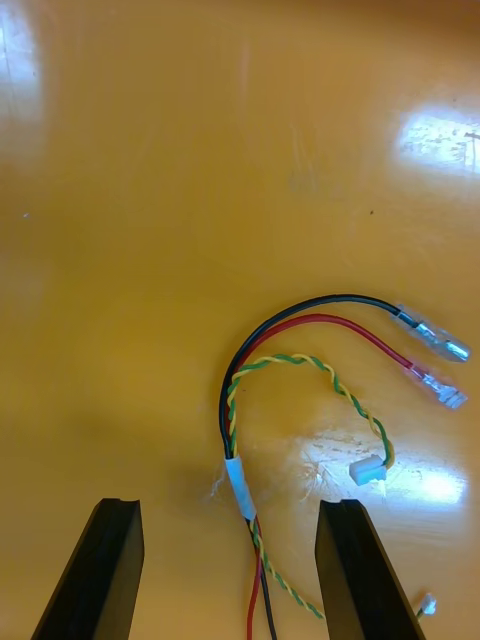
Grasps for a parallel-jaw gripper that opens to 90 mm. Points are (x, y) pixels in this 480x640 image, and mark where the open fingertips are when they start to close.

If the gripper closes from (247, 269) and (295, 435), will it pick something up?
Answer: Yes

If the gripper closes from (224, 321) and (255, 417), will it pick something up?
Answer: No

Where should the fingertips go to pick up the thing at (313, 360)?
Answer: [[254, 308], [284, 406]]

